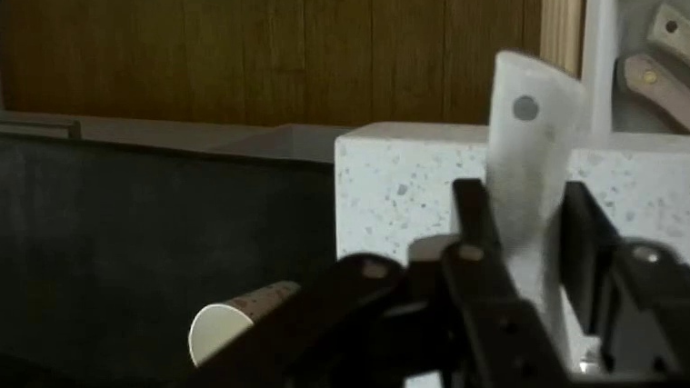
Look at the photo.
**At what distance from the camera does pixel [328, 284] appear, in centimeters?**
12 centimeters

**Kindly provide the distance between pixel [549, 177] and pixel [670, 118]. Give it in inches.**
8 inches

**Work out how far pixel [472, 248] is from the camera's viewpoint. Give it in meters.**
0.13 meters

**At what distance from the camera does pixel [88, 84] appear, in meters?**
1.48 meters

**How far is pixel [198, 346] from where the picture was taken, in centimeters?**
67 centimeters

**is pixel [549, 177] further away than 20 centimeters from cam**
nope

